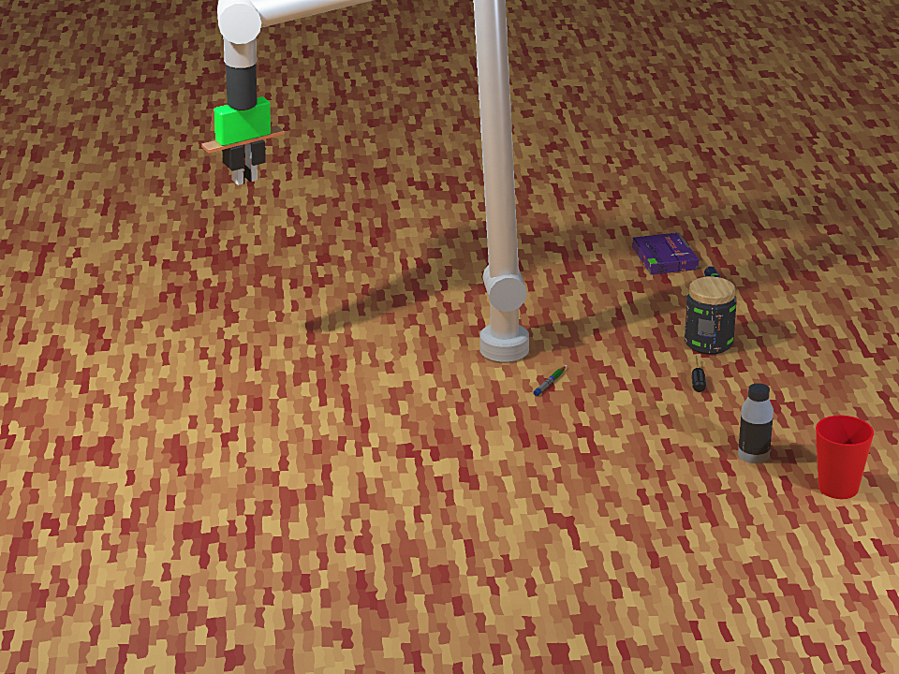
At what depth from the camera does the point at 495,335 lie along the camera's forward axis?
9.757 feet

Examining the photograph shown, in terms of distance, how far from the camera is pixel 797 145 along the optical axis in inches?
146.35

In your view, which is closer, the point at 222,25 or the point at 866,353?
the point at 222,25

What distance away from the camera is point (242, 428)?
2815 mm

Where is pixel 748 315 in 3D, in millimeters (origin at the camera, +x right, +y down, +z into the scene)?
(498, -37, 3107)

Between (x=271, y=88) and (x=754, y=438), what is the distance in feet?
5.576

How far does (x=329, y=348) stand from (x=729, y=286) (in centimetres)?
64.9

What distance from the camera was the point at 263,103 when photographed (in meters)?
2.742

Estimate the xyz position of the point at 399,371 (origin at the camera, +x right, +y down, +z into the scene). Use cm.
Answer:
(-7.9, 5.4, 295.8)

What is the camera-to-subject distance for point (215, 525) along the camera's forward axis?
259.3 centimetres

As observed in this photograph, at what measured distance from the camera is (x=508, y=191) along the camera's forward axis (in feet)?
9.344

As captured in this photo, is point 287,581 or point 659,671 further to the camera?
point 287,581

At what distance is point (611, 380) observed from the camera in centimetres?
292.5

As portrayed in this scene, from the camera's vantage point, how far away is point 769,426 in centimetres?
269.1

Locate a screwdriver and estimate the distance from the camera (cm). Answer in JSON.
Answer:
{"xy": [699, 378], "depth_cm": 288.9}

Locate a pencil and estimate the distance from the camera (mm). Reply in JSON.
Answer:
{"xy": [549, 381], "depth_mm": 2908}

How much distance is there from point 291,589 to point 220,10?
82.0cm

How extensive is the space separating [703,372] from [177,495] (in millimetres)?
843

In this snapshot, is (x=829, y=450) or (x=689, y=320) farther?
(x=689, y=320)
